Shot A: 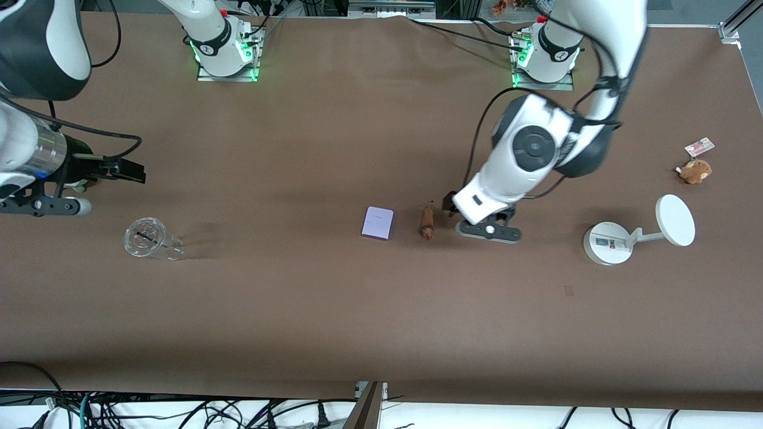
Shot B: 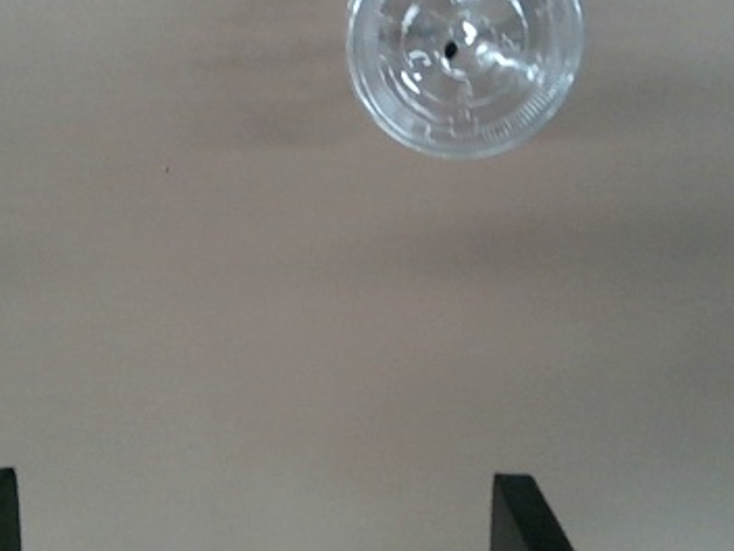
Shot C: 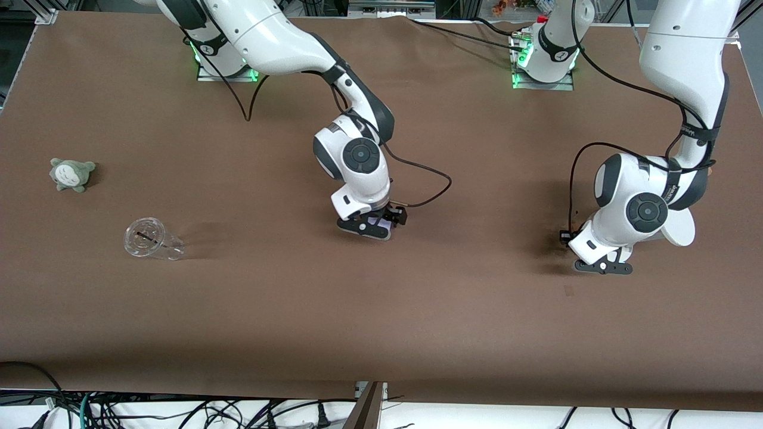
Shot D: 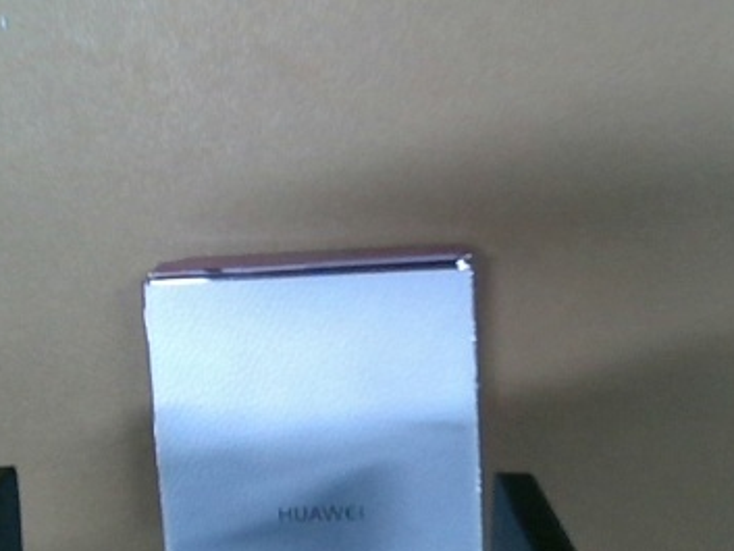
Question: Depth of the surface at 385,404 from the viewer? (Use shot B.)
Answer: 22.2 inches

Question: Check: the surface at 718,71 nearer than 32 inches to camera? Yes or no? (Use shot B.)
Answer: yes

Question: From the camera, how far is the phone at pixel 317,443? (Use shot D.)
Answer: 7.3 inches

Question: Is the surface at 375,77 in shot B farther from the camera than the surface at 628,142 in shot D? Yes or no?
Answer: yes

